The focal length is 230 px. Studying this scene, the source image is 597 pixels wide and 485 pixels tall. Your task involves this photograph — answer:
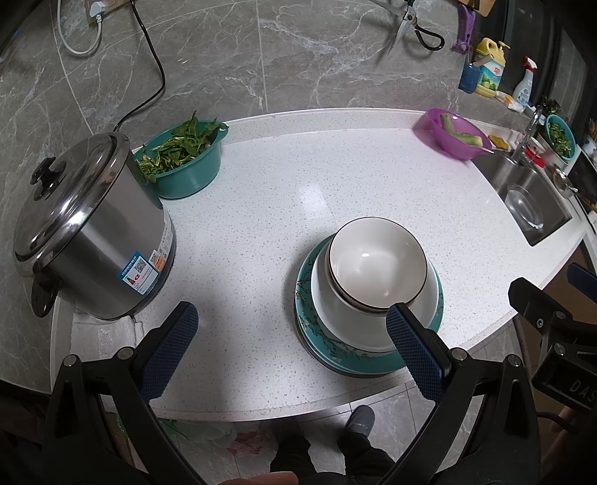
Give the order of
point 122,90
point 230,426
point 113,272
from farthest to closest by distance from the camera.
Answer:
point 230,426 → point 122,90 → point 113,272

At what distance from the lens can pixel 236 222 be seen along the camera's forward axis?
473mm

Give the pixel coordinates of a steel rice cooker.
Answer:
[90,231]

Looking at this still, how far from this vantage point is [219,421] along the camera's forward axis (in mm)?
268

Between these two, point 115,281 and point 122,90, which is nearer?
point 115,281

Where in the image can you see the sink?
(530,202)

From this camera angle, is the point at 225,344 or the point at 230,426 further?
the point at 230,426

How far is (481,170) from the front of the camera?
57.3 centimetres

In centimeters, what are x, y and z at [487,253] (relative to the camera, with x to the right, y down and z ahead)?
(46.0, 2.6, 40.0)

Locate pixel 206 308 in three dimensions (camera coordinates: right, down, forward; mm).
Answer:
(-151, 116, 377)

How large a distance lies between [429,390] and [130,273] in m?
0.40

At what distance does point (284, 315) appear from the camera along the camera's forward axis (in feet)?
1.20

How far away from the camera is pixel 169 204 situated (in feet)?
1.69

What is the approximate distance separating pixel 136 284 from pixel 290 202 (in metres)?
0.35

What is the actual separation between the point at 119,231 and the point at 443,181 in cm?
73.4

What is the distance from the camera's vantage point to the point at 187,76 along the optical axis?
42.8 cm

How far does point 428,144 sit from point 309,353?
71.9 centimetres

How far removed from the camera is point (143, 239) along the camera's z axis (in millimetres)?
320

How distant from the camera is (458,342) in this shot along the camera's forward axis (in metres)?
0.31

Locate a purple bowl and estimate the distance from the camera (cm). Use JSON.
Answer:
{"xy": [452, 141], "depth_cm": 52.7}
